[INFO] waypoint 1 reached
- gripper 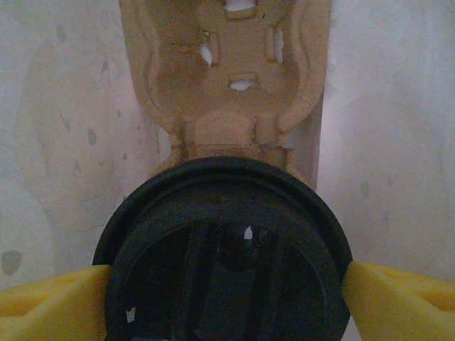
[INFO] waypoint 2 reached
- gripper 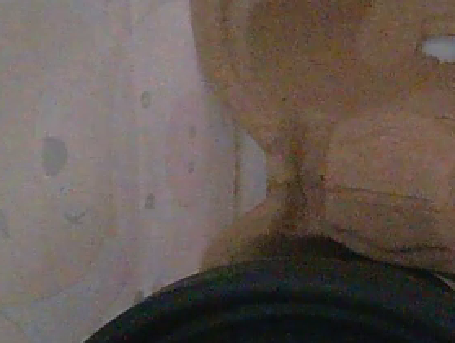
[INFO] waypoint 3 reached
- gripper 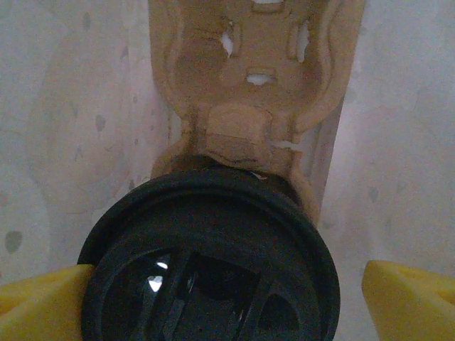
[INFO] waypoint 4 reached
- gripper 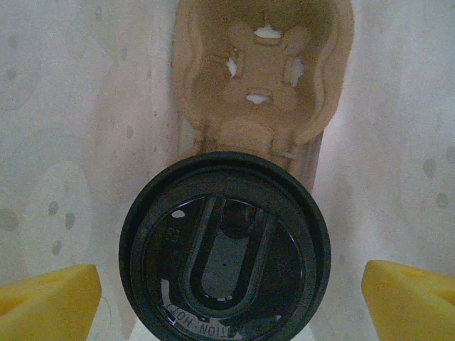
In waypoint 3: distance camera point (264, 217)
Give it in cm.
10.0 cm

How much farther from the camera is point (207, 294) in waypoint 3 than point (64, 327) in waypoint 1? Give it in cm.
2.2 cm

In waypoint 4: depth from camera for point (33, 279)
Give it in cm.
7.9 cm

